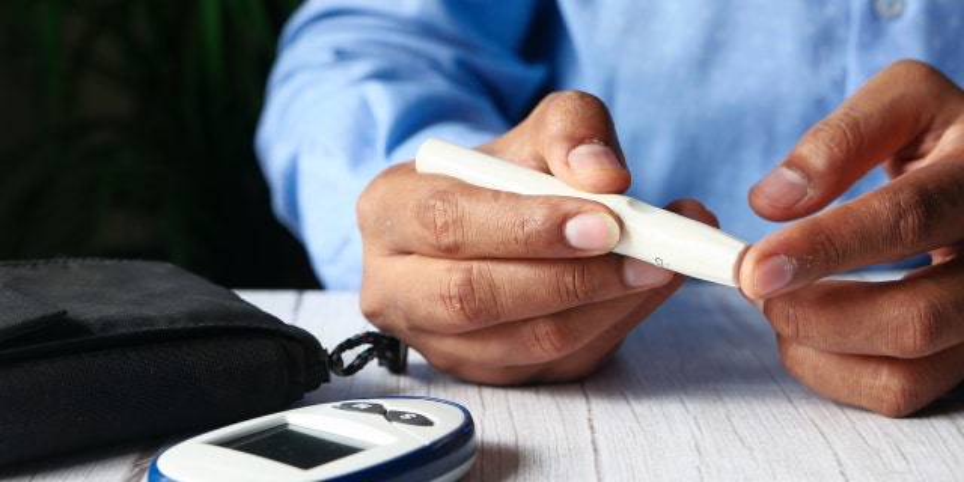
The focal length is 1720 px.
The camera is separated from the meter display screen by 43.3 centimetres.
The camera is separated from the lancet pen by 47.8 centimetres.
The camera is separated from the point at (539, 368) by 53.1 centimetres.
The camera is separated from the point at (909, 237) by 49.6 centimetres.
The camera is separated from the point at (784, 404) by 50.9 centimetres.
The camera is separated from the point at (952, 226) by 50.6 centimetres.
The direct distance between the lancet pen at (633, 214) and the meter display screen at (292, 446) works out to 11.6 centimetres.
